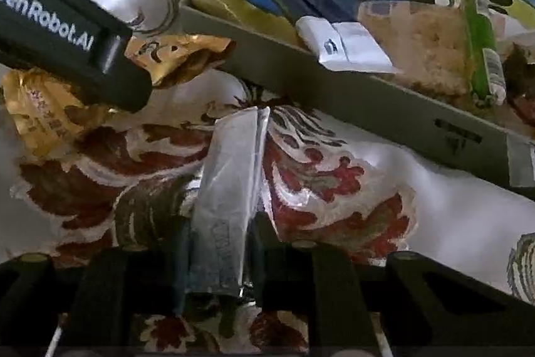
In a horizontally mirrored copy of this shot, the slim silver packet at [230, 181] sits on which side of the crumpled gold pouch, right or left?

left

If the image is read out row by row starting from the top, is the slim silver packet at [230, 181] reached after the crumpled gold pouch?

yes

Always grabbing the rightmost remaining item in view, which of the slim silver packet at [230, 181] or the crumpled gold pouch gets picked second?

the crumpled gold pouch

